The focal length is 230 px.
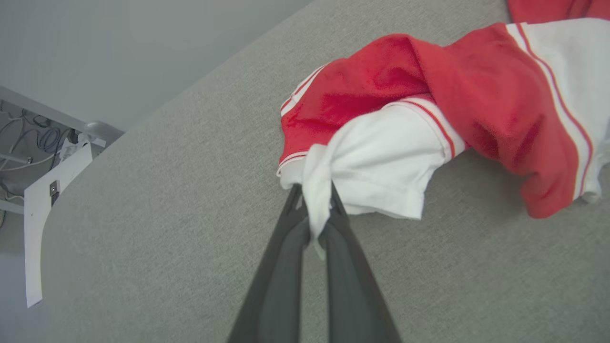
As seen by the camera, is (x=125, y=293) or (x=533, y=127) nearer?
(x=533, y=127)

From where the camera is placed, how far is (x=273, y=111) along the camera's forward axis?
0.820 ft

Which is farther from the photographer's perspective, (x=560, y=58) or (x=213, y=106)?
(x=213, y=106)

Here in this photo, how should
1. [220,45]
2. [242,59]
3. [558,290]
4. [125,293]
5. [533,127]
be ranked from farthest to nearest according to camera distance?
[220,45]
[242,59]
[125,293]
[558,290]
[533,127]

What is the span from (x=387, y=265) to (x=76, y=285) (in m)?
0.338

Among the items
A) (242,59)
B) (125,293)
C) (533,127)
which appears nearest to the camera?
(533,127)

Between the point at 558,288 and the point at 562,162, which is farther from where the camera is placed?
the point at 558,288

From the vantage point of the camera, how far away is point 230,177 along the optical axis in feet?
0.771

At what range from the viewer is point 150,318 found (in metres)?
0.211

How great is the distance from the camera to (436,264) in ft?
0.572

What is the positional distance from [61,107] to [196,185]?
455 mm

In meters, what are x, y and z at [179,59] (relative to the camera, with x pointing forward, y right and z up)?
(0.480, -0.262, 0.220)

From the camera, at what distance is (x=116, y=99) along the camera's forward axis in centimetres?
49.0

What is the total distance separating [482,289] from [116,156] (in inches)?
16.47

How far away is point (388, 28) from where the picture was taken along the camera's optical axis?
25.4 centimetres

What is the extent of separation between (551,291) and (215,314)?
0.263 m

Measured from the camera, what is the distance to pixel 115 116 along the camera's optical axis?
524 mm

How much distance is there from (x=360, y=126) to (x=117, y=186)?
303mm

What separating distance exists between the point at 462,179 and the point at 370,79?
4.41 inches

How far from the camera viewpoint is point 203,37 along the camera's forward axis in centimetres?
46.2

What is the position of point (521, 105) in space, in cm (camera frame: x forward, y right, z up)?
(12.4, 12.1, 3.2)

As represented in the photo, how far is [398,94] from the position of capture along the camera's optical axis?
156 mm

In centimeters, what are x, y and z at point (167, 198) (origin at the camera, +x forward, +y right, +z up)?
(24.7, -14.7, -3.8)
